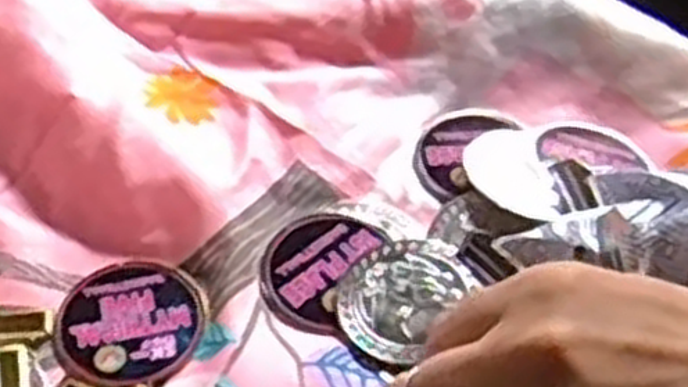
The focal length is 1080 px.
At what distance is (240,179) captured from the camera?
1.322 ft

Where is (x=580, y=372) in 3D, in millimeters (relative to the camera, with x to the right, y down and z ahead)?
(51, 39, 233)

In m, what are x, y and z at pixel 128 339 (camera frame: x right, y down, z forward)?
(-0.073, 0.049, 0.364)

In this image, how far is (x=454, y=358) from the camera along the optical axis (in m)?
0.247

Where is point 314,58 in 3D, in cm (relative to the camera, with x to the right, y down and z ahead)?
(-1.2, -5.6, 44.7)

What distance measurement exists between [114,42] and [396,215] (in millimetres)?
139

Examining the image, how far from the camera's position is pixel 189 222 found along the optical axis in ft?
1.270

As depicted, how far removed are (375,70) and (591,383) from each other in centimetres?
23.6

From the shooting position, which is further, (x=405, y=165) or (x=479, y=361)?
(x=405, y=165)

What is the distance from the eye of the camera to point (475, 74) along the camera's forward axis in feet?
1.470

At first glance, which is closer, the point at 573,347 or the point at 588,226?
the point at 573,347

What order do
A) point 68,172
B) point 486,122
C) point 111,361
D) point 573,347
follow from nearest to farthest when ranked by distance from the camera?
point 573,347 → point 111,361 → point 68,172 → point 486,122

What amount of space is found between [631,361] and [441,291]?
0.136m

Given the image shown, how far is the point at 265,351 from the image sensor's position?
0.361 metres

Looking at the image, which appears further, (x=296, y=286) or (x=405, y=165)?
(x=405, y=165)

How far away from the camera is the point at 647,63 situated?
450 mm

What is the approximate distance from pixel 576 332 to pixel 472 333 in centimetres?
2.7

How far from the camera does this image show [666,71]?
17.63 inches

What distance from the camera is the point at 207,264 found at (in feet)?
1.253

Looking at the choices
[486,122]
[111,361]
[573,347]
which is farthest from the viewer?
[486,122]

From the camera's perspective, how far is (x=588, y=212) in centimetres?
37.8

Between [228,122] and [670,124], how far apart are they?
179 millimetres

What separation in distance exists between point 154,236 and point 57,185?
0.143 ft
